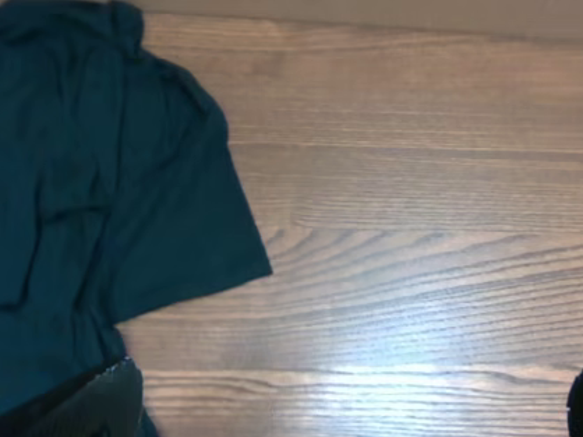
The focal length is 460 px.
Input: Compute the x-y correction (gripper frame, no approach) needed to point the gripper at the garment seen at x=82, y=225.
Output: 9 inches left, 4 inches down
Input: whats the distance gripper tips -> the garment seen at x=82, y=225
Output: 14 inches
